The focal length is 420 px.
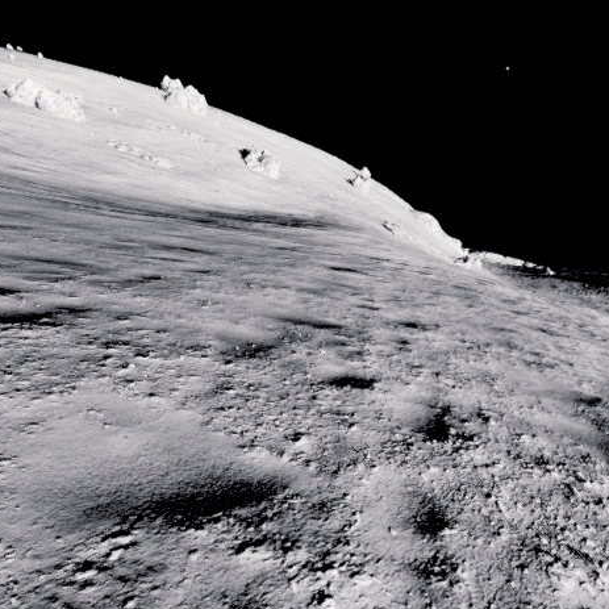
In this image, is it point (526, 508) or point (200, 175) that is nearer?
point (526, 508)

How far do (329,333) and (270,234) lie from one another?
568 inches

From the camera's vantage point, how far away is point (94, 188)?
29039 mm

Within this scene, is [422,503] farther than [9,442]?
Yes

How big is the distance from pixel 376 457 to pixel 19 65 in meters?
78.3

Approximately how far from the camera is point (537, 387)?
584 centimetres

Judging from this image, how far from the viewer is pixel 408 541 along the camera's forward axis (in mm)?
2322

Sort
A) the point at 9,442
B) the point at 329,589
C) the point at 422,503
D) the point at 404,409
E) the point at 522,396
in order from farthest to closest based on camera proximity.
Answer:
the point at 522,396
the point at 404,409
the point at 422,503
the point at 9,442
the point at 329,589

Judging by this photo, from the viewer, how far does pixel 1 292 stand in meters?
5.04

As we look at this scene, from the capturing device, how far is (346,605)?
1.86 m

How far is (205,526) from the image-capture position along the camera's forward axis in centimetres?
216

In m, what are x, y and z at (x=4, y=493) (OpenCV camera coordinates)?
(-1.43, 0.92, 2.15)

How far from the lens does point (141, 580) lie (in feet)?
5.96

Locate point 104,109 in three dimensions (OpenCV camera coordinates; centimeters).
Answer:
(-2496, -2453, 5823)

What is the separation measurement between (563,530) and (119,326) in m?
4.40

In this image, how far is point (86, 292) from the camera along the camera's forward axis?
5634mm

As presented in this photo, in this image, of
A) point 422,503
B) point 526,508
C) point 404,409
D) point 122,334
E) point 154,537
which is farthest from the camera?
point 122,334

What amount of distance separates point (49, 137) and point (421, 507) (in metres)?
48.1

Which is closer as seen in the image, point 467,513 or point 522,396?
point 467,513

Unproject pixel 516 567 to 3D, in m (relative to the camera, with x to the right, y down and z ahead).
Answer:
(1.25, 1.55, 2.28)

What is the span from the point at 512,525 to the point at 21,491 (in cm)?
289

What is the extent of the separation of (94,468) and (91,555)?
61 centimetres

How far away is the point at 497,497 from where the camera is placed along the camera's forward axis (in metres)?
2.92
